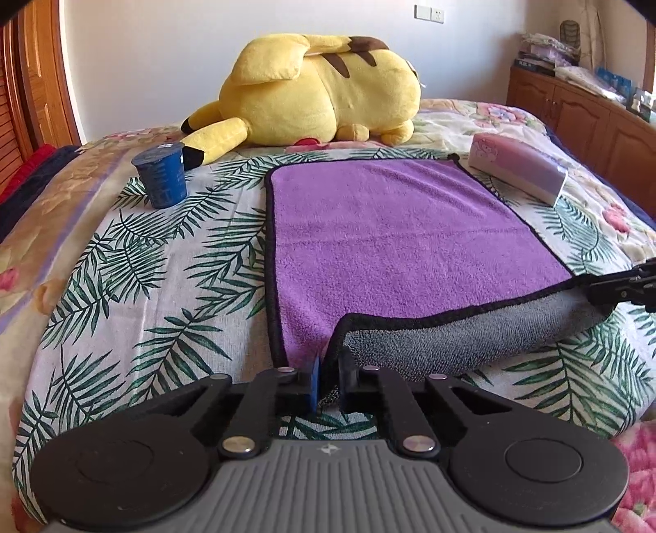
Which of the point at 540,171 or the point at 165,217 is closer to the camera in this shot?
the point at 165,217

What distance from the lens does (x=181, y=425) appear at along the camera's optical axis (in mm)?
63

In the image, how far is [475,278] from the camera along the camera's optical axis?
23.3cm

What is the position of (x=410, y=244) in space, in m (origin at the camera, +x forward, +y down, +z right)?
(0.262, -0.035, 0.070)

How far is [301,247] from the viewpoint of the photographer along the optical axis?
25.4cm

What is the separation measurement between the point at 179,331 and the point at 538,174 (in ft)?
1.540

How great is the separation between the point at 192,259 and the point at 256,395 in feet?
0.673

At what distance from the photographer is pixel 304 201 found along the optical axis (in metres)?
0.311

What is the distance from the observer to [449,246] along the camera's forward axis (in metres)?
0.262

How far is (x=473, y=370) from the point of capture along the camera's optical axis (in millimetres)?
175

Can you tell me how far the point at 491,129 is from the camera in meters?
0.675

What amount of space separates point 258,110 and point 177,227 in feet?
0.905

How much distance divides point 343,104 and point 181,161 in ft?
1.054

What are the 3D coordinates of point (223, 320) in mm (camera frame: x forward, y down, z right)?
(197, 25, -73)

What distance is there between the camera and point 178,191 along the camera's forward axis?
0.321 meters

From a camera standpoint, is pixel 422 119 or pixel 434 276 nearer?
pixel 434 276

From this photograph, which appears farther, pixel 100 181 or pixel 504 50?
pixel 504 50

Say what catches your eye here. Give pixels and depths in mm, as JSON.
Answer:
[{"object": "leafy bed cover", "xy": [144, 287], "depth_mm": 225}, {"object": "purple towel", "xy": [390, 246], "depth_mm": 259}]
